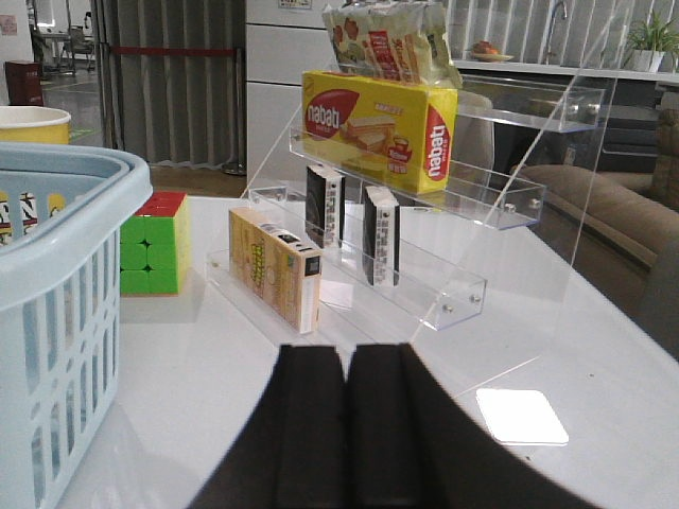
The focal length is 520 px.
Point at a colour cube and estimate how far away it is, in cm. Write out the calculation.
Pixel: (155, 244)
Edge pixels: (155, 192), (155, 296)
Size in pixels = 296 - 192 = 104 px
True size ~ 11.8 cm
Distance = focal length * true size / size in pixels = 520 * 11.8 / 104 = 59.0 cm
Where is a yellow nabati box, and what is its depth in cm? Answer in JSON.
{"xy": [378, 127], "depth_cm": 49.6}
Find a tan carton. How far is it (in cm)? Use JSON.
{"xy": [276, 266], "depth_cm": 51.4}
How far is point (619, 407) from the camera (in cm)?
43.9
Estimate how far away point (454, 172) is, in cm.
49.4
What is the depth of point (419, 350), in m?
0.500
